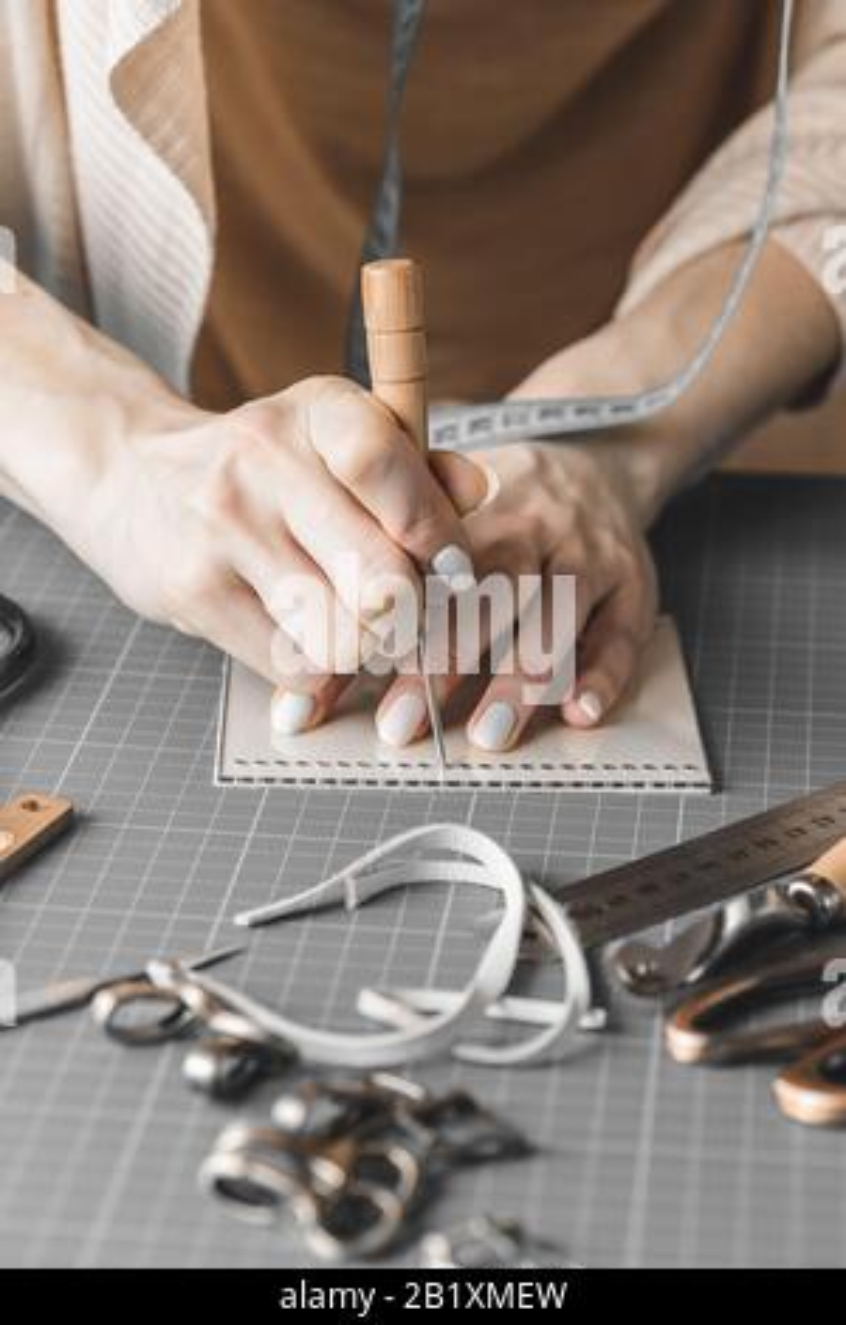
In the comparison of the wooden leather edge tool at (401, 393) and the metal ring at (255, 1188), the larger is the wooden leather edge tool.
